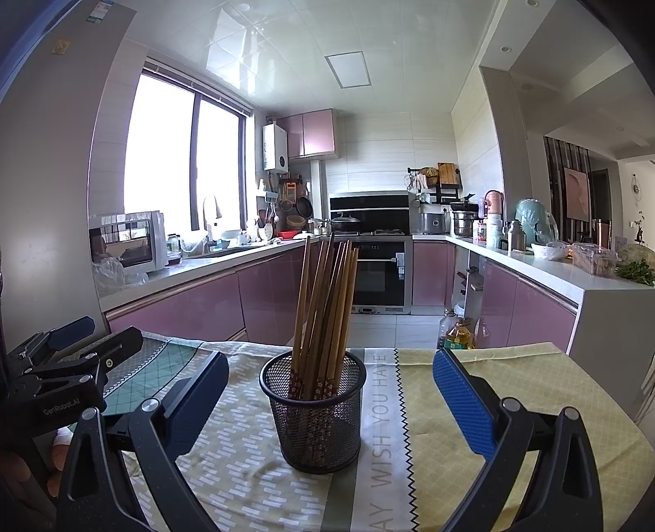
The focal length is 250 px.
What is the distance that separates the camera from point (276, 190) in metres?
2.659

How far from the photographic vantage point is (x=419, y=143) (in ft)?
8.126

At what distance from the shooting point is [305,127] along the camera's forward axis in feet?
8.219

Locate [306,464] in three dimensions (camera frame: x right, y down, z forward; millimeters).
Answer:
(-21, 166, 187)

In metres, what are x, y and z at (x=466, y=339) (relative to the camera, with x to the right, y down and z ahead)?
(0.872, 0.356, 1.402)

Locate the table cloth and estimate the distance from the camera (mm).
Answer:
(437,429), 224 mm

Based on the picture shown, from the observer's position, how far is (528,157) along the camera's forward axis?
3.996 ft

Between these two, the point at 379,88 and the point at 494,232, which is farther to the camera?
the point at 379,88

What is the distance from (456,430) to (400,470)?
3.23 inches

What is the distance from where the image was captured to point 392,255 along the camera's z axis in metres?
2.348

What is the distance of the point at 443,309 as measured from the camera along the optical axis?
233.8 cm

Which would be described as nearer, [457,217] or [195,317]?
[195,317]

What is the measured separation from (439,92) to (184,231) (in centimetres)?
268.7

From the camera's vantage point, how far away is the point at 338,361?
224 millimetres

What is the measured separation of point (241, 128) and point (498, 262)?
259.7cm

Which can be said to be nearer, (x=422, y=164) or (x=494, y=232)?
(x=494, y=232)

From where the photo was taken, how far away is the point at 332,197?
2.808 m

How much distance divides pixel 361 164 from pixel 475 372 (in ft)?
9.410

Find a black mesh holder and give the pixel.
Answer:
[315,413]
